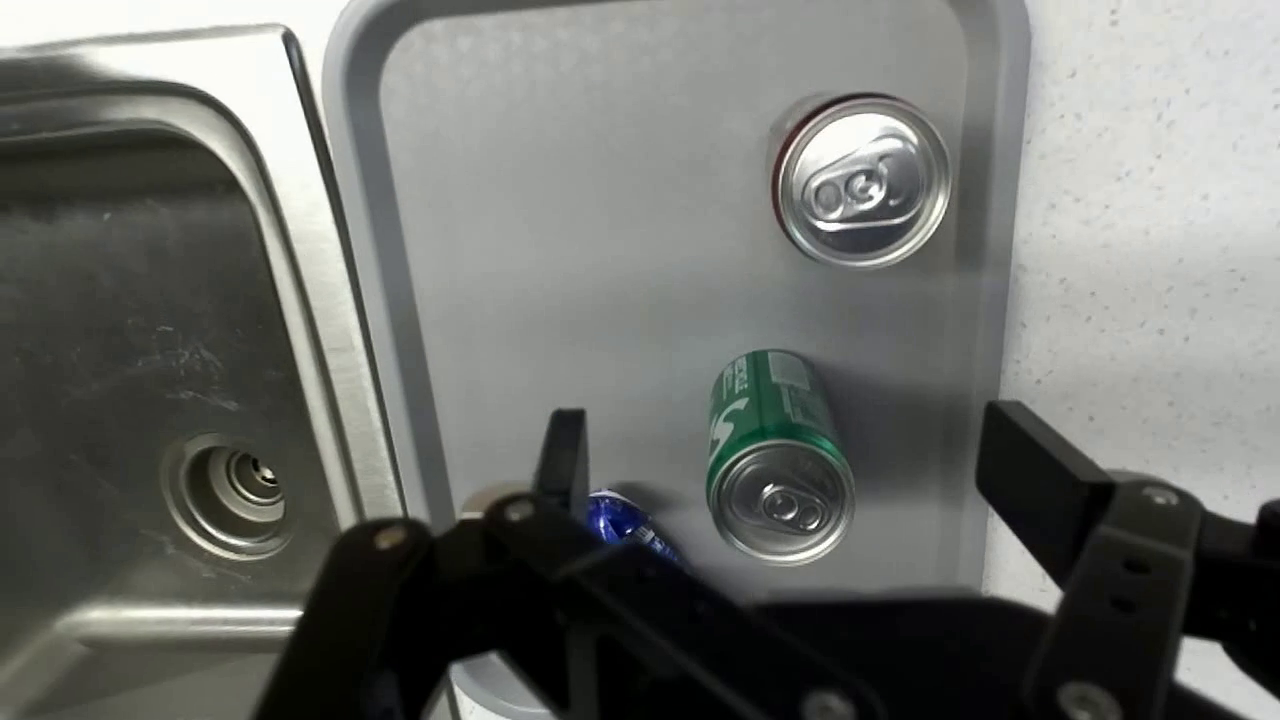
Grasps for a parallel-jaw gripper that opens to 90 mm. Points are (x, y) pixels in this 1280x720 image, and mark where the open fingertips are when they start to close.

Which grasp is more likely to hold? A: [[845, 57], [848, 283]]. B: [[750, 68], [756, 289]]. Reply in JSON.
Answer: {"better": "A", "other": "slips"}

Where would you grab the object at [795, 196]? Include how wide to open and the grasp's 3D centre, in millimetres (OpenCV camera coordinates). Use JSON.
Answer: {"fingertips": [[781, 267], [914, 77]], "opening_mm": 78, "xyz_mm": [71, -62, 261]}

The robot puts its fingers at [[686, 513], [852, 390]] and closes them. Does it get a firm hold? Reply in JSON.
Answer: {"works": true}

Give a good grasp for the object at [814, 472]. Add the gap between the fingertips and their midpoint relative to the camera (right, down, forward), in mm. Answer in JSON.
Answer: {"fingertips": [[683, 476], [871, 456]], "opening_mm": 76, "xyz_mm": [53, 47, 299]}

